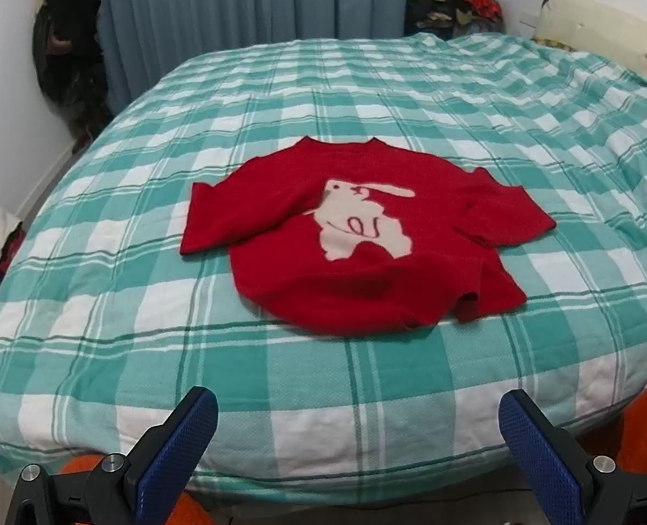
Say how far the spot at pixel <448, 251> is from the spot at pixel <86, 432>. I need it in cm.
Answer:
46.9 cm
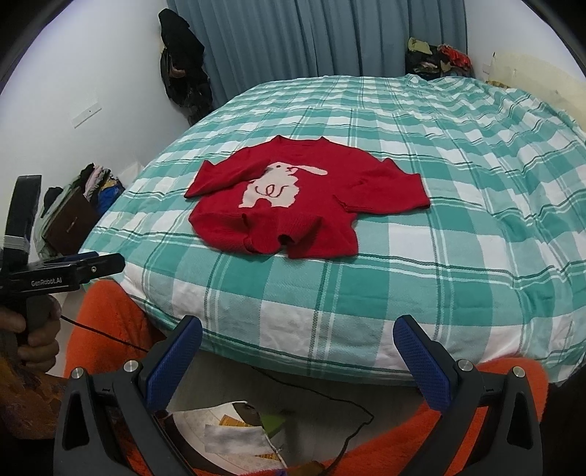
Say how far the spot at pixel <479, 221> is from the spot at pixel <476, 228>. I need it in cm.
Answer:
2.7 cm
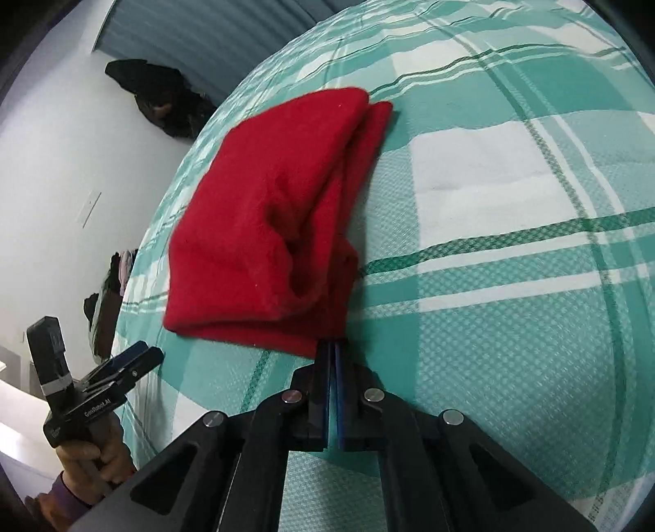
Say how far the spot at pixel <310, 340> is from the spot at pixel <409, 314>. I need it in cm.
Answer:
4.6 cm
